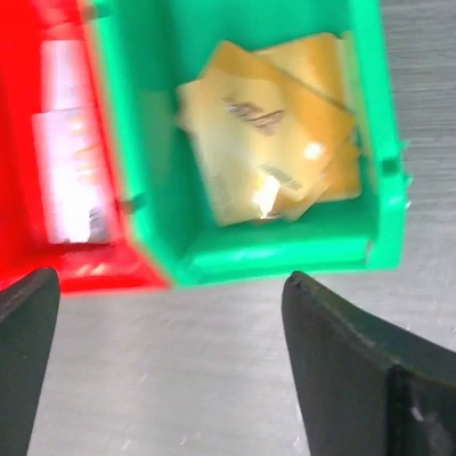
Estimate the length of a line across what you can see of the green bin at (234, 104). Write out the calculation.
Real size ~ 12.1 cm
Edge pixels: (109, 121), (389, 84)
Apparent size = sqrt((389 - 109)**2 + (121 - 84)**2) = 282 px
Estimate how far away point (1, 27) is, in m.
0.297
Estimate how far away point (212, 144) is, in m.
0.290
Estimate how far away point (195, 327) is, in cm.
32.3
